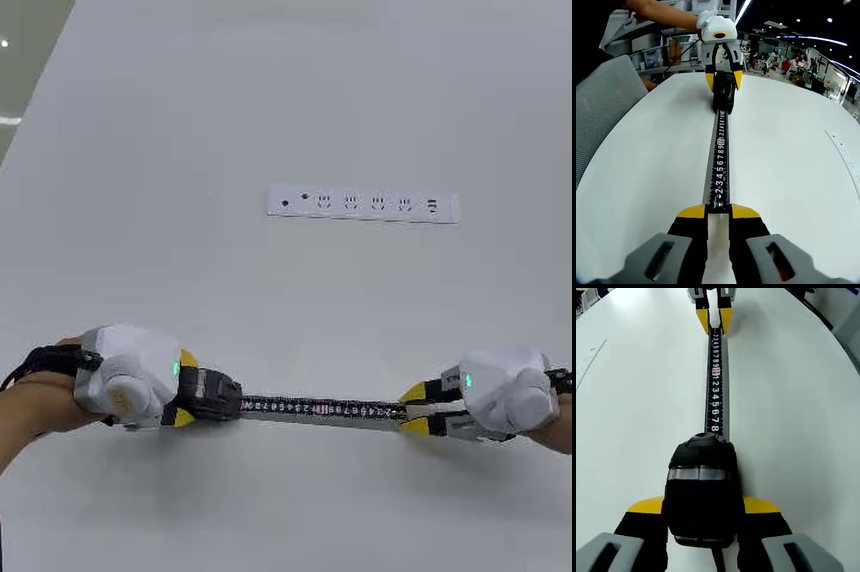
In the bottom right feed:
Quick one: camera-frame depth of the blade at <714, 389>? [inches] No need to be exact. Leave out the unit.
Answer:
8
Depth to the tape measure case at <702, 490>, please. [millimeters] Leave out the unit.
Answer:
80
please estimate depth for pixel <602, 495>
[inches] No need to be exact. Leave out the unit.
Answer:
6
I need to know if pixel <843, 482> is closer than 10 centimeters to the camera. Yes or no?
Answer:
no
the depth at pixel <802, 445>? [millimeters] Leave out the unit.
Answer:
174
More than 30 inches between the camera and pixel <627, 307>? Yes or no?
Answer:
no
